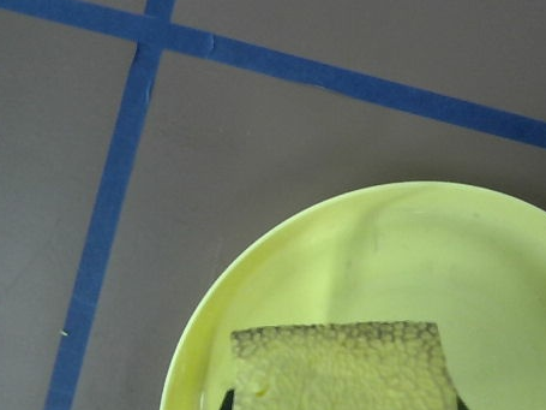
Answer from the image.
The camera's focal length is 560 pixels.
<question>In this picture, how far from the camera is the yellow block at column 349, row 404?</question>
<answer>13.6 centimeters</answer>
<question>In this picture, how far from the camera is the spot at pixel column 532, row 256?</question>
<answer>20.5 centimeters</answer>
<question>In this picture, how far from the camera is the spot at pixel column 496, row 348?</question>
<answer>21.1 centimeters</answer>
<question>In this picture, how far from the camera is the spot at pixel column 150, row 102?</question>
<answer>21.2 centimeters</answer>
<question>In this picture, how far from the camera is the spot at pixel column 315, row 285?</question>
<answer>21.0 centimeters</answer>
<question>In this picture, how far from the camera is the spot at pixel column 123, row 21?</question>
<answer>21.1 centimeters</answer>
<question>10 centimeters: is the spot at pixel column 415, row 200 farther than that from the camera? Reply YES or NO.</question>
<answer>YES</answer>
